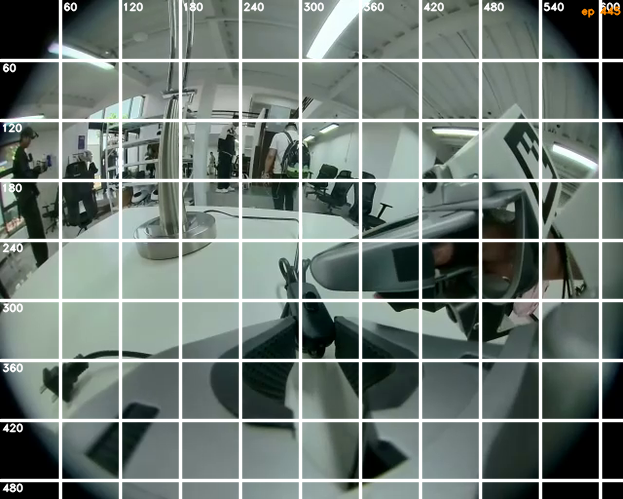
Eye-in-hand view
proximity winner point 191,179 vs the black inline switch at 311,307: The black inline switch at 311,307.
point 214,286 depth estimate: 0.15 meters.
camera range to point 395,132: 2.26 meters.
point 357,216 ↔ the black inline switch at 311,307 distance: 2.36 meters.
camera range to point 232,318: 0.12 meters.
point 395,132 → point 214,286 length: 3.63 meters.
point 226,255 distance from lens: 0.20 meters.
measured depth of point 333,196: 3.16 meters.
